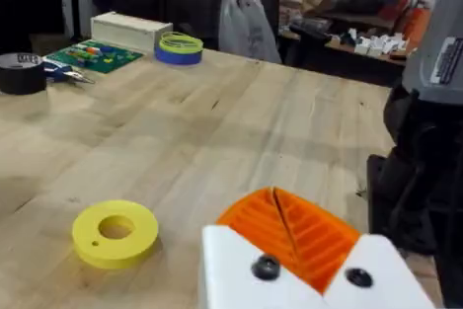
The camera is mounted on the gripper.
the yellow disc at (115, 227) est. width (cm): 8.5
which farther the green circuit board vs the yellow disc at (115, 227): green circuit board
